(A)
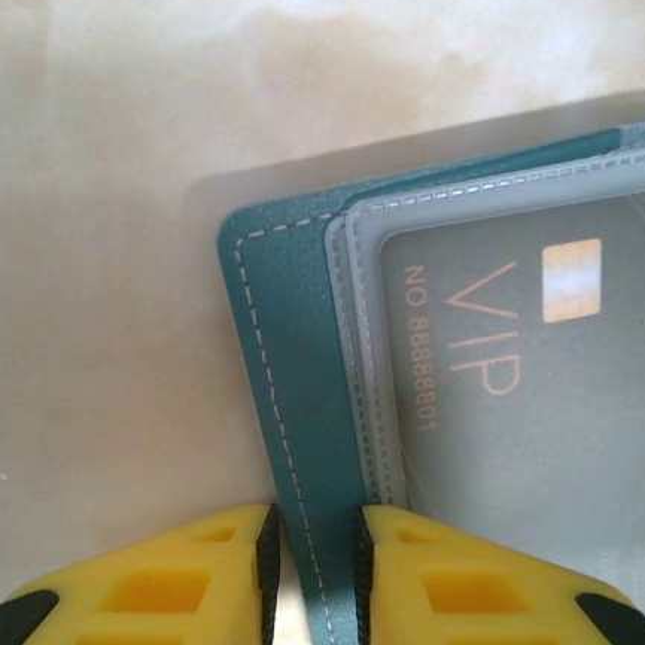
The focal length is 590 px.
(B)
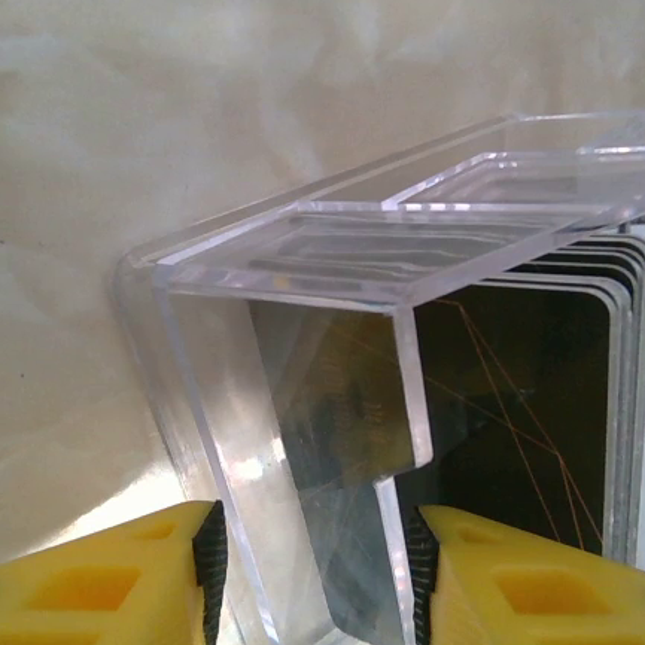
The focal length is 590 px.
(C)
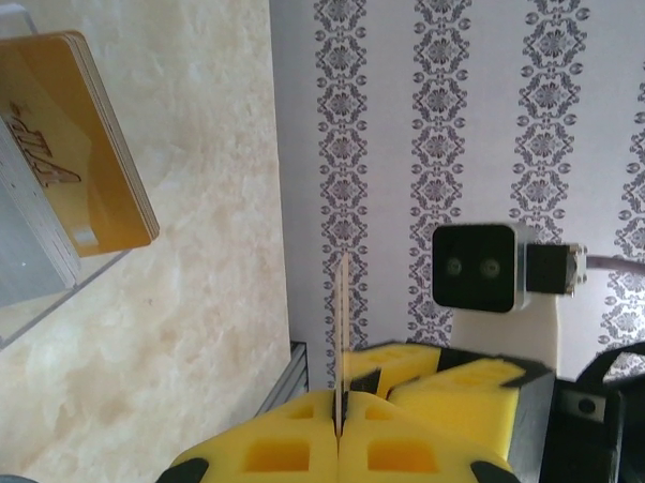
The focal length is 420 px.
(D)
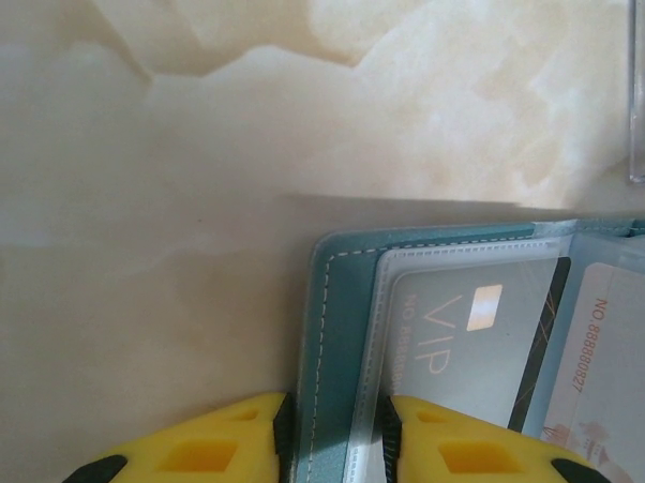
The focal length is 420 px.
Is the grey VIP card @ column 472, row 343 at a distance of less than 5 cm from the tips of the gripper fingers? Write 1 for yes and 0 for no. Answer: 1
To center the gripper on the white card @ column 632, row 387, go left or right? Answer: Right
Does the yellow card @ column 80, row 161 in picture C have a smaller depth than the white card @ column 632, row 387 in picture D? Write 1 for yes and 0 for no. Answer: 0
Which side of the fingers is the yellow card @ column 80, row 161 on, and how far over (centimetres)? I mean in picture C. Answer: Left 10.1 cm
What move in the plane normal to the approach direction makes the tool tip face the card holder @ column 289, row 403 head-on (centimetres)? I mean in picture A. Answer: Left 0.4 cm / up 2.4 cm
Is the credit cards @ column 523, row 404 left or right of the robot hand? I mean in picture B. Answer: Right
